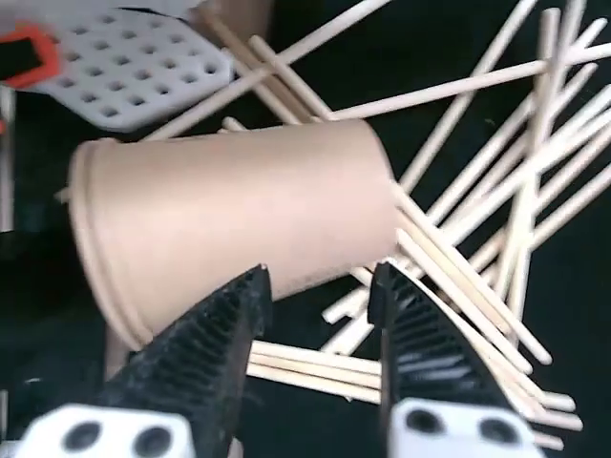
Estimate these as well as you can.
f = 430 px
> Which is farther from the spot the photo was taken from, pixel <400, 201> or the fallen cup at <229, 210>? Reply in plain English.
Of pixel <400, 201> and the fallen cup at <229, 210>, the more distant from the viewpoint is pixel <400, 201>.
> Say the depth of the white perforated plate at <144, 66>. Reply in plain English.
The camera sees the white perforated plate at <144, 66> at a depth of 16.3 centimeters.
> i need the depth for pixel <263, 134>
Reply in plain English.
Pixel <263, 134> sits 14.5 centimeters from the camera.
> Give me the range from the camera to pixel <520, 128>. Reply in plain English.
In camera coordinates, pixel <520, 128> has a depth of 21.0 centimeters.
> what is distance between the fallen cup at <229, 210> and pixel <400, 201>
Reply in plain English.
The distance of the fallen cup at <229, 210> from pixel <400, 201> is about 9.6 centimeters.
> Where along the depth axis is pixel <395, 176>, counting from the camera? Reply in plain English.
The scene depth at pixel <395, 176> is 20.2 centimeters.
